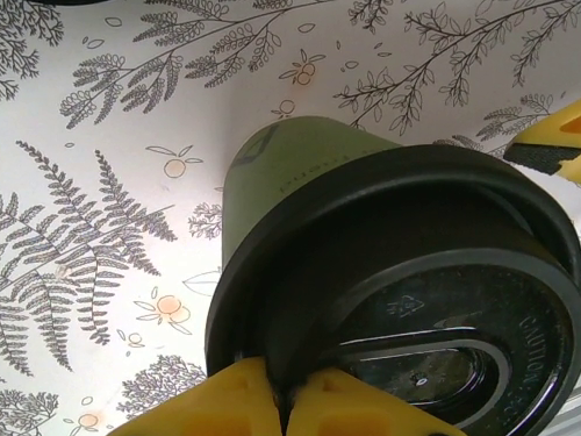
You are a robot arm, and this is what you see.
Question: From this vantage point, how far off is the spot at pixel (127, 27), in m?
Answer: Looks like 0.160 m.

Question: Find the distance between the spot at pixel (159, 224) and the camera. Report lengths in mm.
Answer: About 194 mm from the camera.

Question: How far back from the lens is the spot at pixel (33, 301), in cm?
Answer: I'd estimate 19.5 cm.

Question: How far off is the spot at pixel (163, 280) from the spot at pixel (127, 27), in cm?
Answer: Looks like 10.7 cm.

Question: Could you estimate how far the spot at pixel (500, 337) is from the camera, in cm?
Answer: Around 9.4 cm.

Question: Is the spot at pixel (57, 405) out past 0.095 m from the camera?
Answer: yep

